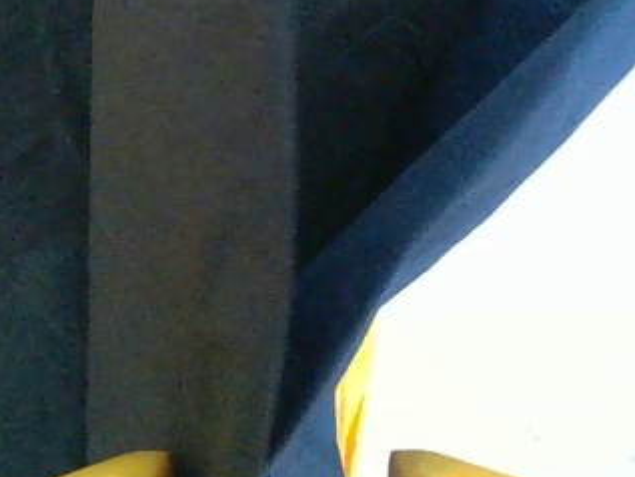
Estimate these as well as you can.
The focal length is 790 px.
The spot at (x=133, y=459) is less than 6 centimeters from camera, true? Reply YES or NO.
NO

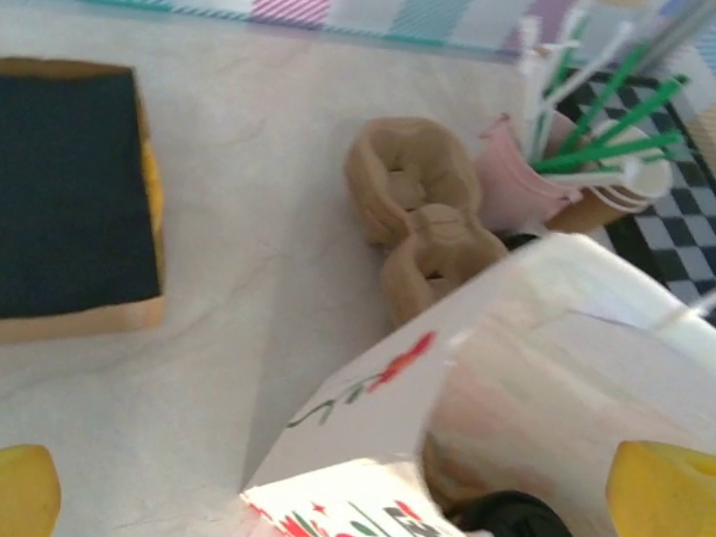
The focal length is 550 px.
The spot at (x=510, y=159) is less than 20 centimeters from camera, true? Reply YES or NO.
NO

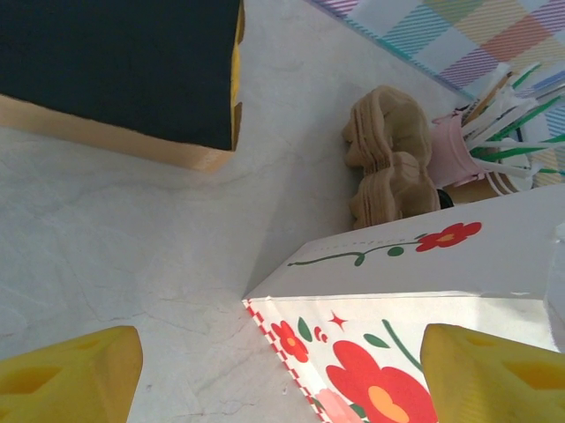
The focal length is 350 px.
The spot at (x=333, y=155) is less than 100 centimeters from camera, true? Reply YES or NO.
YES

